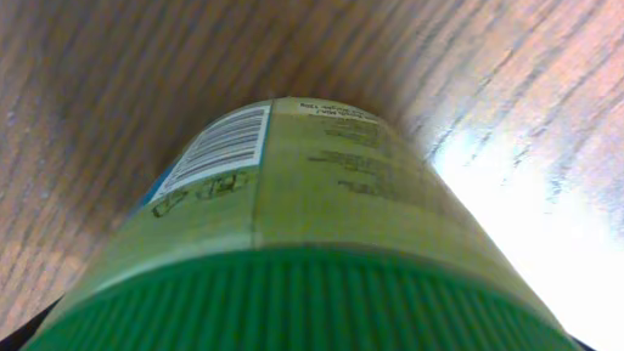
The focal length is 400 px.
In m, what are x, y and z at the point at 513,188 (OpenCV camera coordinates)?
(0.050, 0.003, 0.100)

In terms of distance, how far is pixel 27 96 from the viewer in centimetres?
8.8

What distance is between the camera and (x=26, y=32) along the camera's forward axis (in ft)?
0.27

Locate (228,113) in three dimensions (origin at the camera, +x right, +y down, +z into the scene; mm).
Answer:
(-20, -14, 91)

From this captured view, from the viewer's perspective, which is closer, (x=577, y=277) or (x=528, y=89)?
(x=528, y=89)

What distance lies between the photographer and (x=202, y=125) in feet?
0.30

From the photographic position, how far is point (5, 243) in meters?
0.10

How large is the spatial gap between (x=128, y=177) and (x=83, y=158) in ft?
0.04

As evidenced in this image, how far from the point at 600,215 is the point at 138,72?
119 mm

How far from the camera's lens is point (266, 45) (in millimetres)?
85

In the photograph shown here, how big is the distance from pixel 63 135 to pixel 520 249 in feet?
0.39

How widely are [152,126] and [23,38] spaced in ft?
0.11

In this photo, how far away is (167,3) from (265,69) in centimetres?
2.5

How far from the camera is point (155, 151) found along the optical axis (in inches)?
3.71

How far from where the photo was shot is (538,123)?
0.09m

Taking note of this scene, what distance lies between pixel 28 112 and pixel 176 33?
0.136 ft

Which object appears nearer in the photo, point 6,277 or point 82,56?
point 82,56

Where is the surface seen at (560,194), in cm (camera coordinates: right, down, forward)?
(6.2, 0.5, 10.1)

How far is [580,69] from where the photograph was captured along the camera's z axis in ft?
0.29

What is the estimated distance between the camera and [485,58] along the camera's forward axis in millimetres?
87
